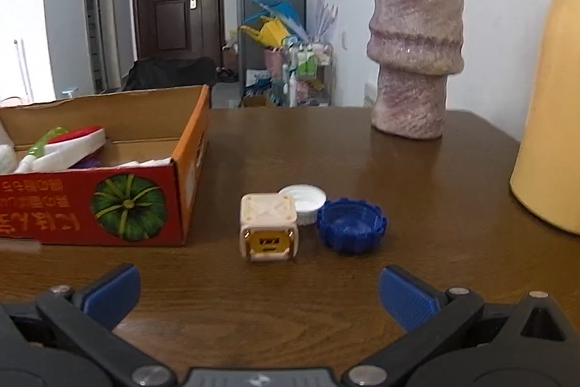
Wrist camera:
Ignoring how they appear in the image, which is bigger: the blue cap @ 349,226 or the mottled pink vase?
the mottled pink vase

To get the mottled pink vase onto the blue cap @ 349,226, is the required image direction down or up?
down

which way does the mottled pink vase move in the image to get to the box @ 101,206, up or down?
down

